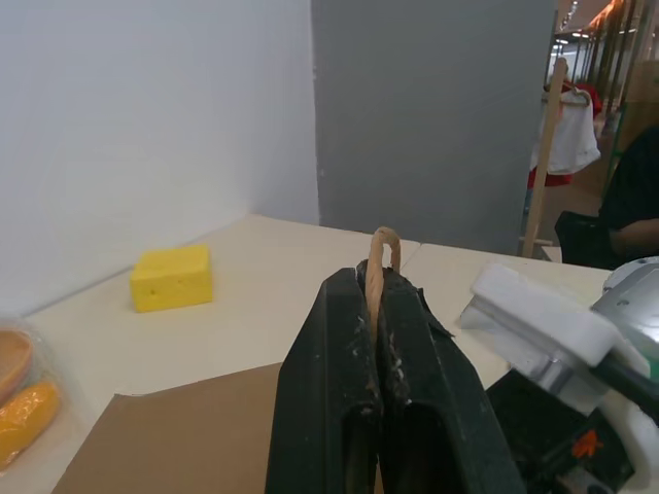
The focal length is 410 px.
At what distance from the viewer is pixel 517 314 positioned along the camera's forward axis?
0.114 m

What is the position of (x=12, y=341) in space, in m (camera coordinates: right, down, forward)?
(-0.309, 0.091, 0.390)

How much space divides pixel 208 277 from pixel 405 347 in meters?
0.531

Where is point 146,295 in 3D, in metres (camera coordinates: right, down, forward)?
(-0.247, 0.065, 0.545)

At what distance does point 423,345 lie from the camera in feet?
0.213

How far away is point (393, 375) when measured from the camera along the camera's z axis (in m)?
0.061

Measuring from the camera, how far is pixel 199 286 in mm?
562

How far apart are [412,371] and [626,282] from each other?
143mm

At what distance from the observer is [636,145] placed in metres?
0.910

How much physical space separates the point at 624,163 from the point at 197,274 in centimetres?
95.5

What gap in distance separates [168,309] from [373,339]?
0.541m

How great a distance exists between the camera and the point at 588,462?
130 millimetres

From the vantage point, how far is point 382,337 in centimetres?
6.8

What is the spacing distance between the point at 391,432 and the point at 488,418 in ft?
0.046

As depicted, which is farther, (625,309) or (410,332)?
(625,309)

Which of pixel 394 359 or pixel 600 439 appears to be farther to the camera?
pixel 600 439

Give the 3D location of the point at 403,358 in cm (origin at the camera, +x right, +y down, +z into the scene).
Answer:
(1.1, 1.7, 6.2)

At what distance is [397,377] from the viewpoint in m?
0.060

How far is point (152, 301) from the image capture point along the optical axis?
0.549 metres

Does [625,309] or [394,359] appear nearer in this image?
[394,359]
